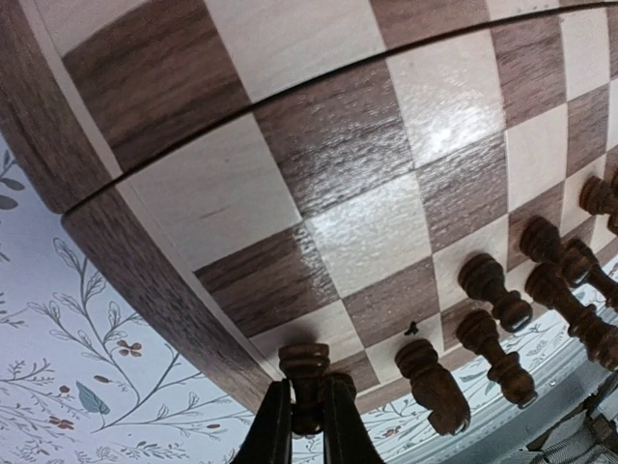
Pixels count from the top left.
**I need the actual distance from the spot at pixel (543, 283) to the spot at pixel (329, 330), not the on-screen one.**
Approximately 0.091m

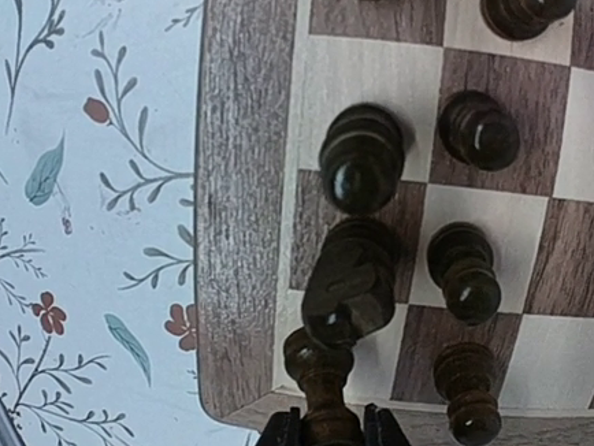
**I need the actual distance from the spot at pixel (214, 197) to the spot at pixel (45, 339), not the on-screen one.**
Approximately 0.118m

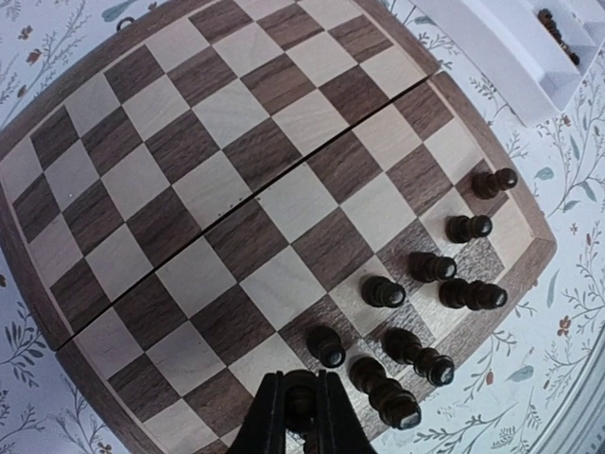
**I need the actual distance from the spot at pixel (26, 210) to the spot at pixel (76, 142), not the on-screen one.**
Approximately 0.050m

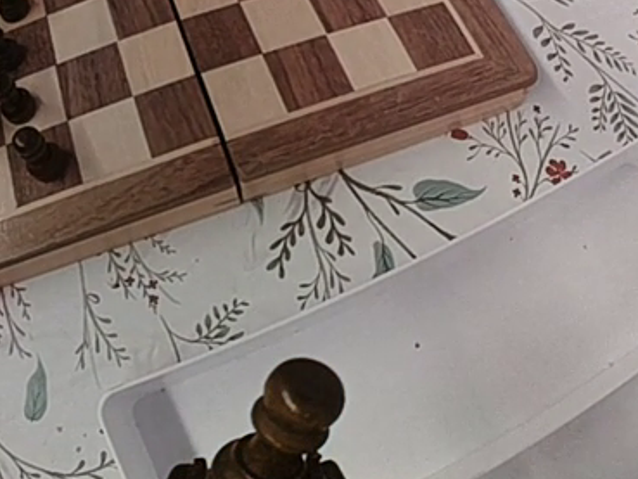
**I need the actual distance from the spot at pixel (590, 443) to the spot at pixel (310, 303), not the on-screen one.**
Approximately 0.136m

